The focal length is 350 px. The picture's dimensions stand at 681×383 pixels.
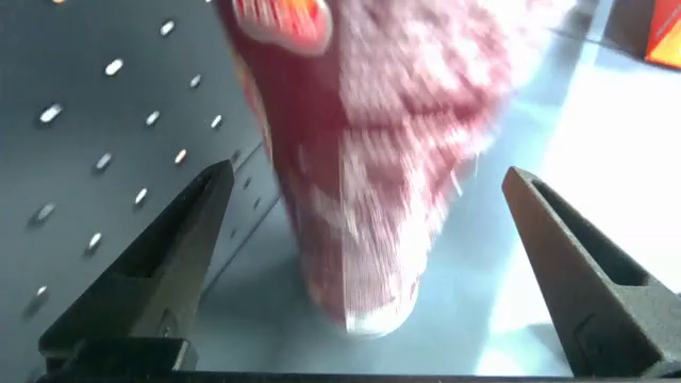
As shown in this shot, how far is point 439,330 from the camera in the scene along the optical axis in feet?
0.650

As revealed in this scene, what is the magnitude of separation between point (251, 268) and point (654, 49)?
0.397 m

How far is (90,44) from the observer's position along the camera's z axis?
9.9cm

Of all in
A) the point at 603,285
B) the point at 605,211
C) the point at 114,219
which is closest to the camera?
the point at 603,285

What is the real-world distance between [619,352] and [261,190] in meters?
0.185

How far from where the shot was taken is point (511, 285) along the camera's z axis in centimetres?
21.2

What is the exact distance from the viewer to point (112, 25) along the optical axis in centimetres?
10.2

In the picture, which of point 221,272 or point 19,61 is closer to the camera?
point 19,61

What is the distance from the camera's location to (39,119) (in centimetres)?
9.6

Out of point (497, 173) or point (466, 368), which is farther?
point (497, 173)

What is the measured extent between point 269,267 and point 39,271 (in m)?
0.120

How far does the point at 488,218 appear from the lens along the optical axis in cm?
23.9

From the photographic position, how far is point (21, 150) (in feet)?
0.314

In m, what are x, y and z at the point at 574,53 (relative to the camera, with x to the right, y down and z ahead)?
(0.230, -0.139, 0.338)

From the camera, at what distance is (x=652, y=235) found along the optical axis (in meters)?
0.229

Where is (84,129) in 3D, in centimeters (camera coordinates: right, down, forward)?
(-8.0, -2.1, 10.8)
